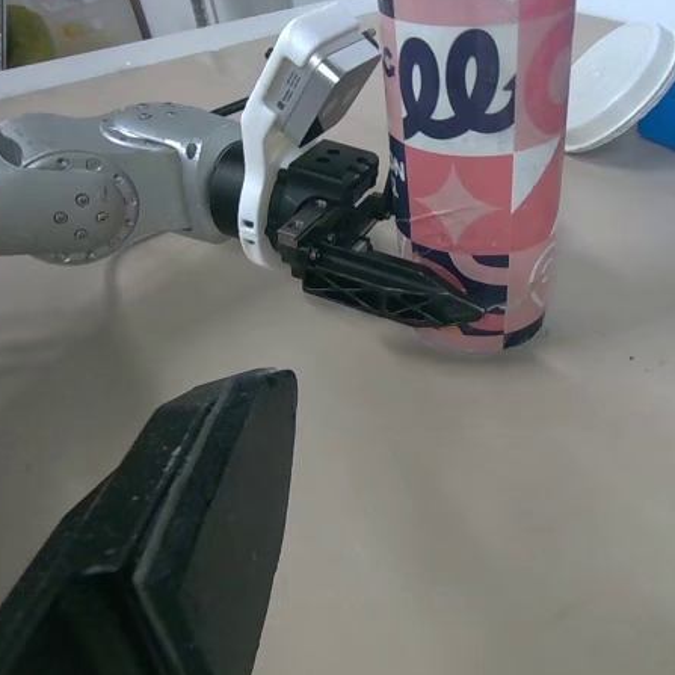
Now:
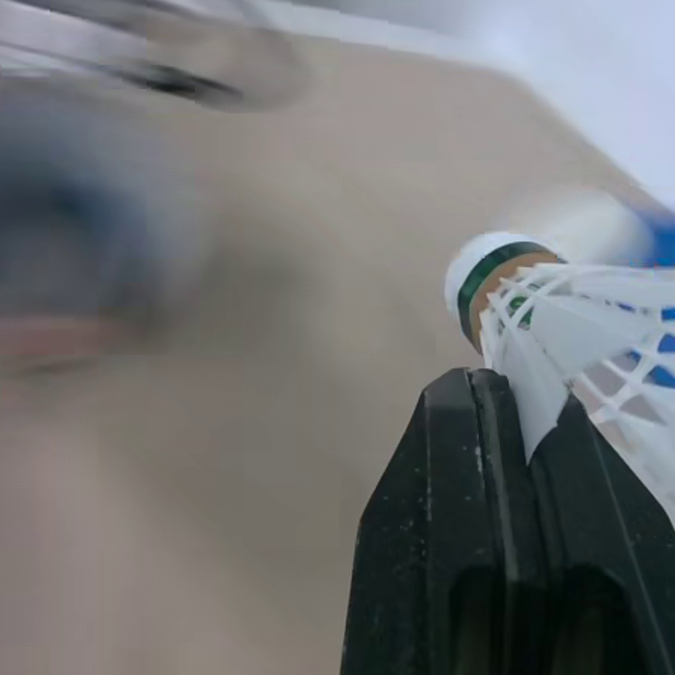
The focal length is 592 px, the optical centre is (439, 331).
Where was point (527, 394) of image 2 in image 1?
moved
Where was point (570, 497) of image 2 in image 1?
on the gripper
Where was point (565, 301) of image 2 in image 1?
out of view
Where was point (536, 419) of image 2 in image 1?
moved
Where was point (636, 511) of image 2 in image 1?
on the gripper
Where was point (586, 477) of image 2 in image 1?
on the gripper
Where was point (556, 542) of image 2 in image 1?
on the gripper
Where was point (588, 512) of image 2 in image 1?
on the gripper
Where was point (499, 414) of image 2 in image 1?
on the gripper
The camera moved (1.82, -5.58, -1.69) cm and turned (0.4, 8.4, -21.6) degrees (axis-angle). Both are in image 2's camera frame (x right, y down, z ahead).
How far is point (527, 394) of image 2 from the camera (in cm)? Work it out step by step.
In image 1: it moved, so can't triangulate
Depth by eye ≈ 7.7 cm
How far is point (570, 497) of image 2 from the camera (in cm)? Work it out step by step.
In image 1: it moves with the camera, so can't triangulate
Depth by eye ≈ 6.2 cm
